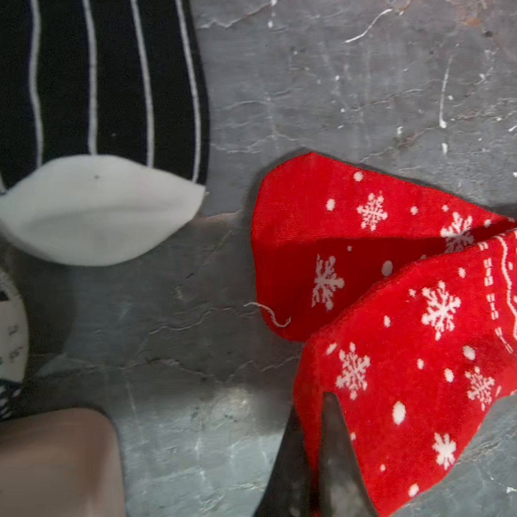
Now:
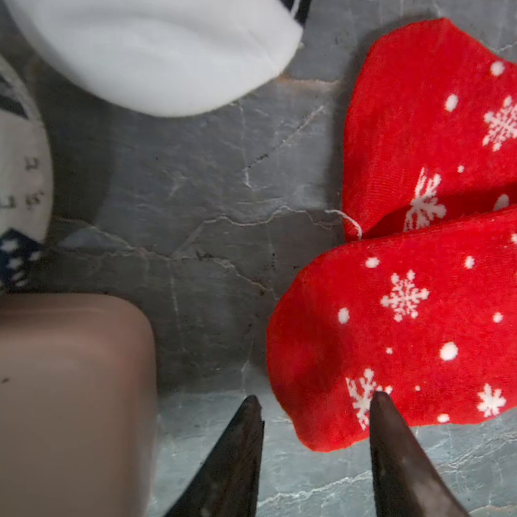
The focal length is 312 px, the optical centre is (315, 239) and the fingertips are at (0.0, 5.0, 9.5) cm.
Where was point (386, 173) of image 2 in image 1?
[290, 266]
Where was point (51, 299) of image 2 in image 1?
[30, 421]
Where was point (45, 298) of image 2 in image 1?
[26, 421]
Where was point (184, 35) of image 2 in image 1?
[116, 216]
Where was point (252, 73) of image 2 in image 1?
[170, 224]
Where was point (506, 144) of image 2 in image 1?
[379, 225]
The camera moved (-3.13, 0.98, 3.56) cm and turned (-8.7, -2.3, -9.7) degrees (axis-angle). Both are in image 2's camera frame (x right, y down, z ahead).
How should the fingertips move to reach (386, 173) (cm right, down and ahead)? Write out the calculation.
Same point in image 1: (290, 266)
Lens distortion: small
Without the rotation = (290, 266) rotated by (8.7, 2.3, 9.7) degrees = (302, 215)
Disparity in x = 302 - 386 = -84 px
Pixels from centre = 302 - 315 = -13 px
Depth = (focal length × move right - pixels from centre × move ahead) / disparity = (312 × (-3.13) - (-13) × 3.56) / (-84) = (-976.56 - (-46.28)) / (-84) = -930.28 / (-84) = 11.1 cm
Right of the camera ≈ 2.5 cm
Down from the camera ≈ -2.2 cm
Offset = (right, down, depth) - fingertips = (2.5, -2.2, 11.1) - (0.0, 5.0, 9.5) = (2.5, -7.2, 1.6) cm
Would the fingertips close on that exact spot? no
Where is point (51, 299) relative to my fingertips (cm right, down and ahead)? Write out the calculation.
Same point in image 1: (30, 421)
Lens distortion: small, but non-square pixels can throw off triangulation
Estimated depth ≈ 8.3 cm
Right of the camera = (x - centre x) × depth / focal length = (51 - 315) × 8.3 / 312 = -7.0 cm
Down from the camera = (y - centre y) × depth / focal length = (299 - 239) × 8.3 / 312 = 1.6 cm
Offset = (right, down, depth) - fingertips = (-7.0, 1.6, 8.3) - (0.0, 5.0, 9.5) = (-7.0, -3.4, -1.2) cm
Would the fingertips close on that exact spot? no
